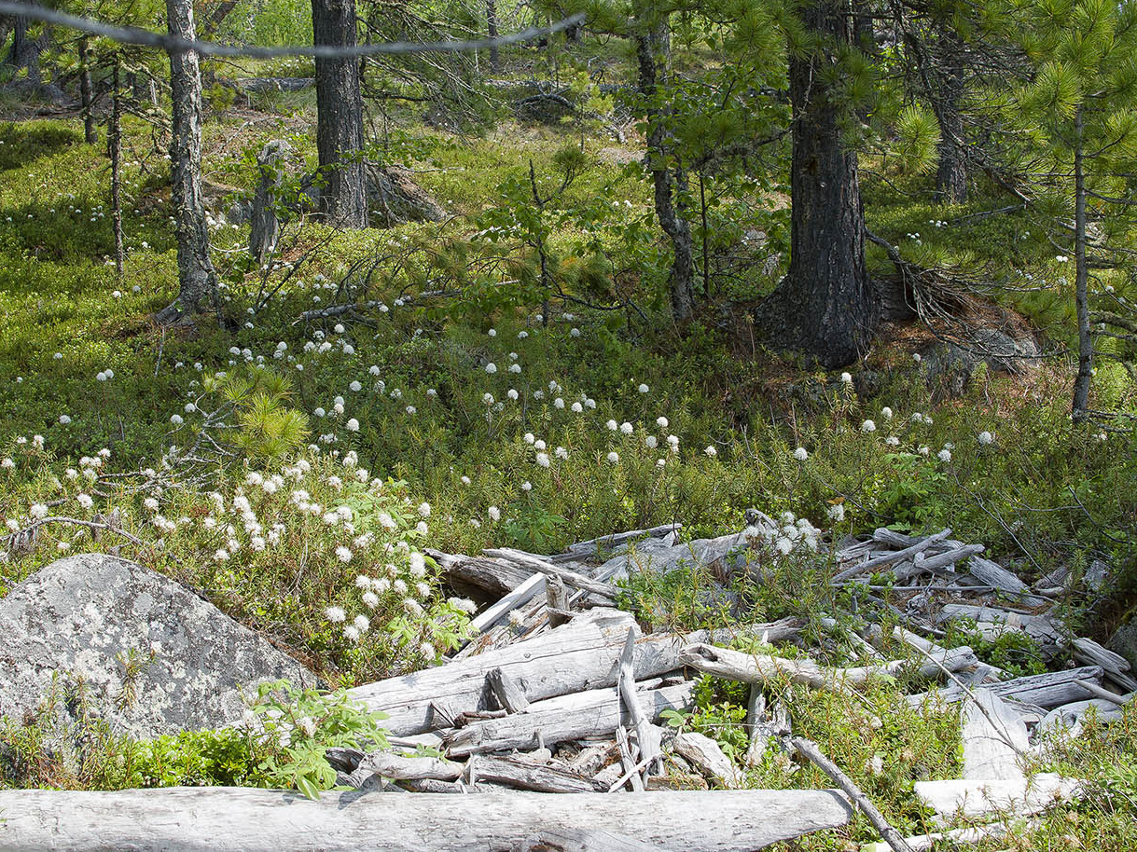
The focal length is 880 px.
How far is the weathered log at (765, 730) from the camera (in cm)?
363.7
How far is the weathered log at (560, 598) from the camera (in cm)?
459.8
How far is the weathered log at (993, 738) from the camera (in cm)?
350.2
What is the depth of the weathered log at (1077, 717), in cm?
368.6
